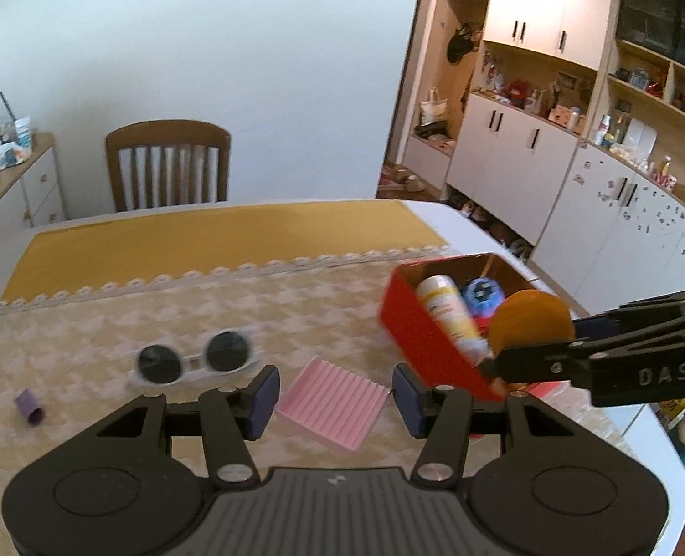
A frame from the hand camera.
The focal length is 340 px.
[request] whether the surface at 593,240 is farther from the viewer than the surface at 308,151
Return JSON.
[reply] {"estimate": true}
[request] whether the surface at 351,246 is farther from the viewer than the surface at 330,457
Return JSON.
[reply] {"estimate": true}
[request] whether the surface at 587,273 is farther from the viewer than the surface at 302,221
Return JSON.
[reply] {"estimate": true}
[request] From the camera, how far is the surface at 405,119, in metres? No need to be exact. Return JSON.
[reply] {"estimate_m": 2.9}
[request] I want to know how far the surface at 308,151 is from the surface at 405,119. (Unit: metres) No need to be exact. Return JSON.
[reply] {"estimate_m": 2.0}
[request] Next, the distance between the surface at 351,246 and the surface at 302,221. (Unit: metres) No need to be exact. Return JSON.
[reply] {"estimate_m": 0.1}
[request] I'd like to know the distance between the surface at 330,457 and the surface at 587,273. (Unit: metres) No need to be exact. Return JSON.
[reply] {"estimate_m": 2.0}
